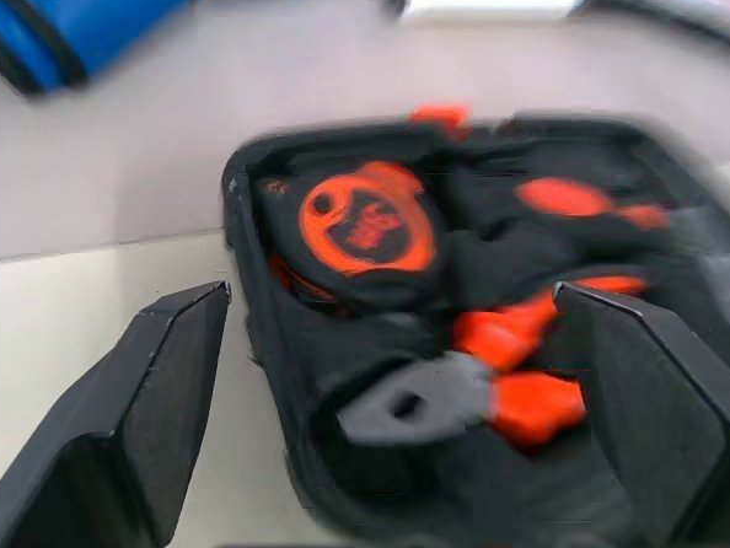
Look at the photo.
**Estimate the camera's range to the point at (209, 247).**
153 mm.

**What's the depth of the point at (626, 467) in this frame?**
79 mm.

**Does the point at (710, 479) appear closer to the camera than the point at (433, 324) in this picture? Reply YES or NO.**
YES.

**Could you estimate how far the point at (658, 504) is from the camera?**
72 mm.

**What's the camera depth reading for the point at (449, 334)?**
156 mm.

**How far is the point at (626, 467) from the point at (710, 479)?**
17 mm.

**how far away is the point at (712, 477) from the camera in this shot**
62 mm.

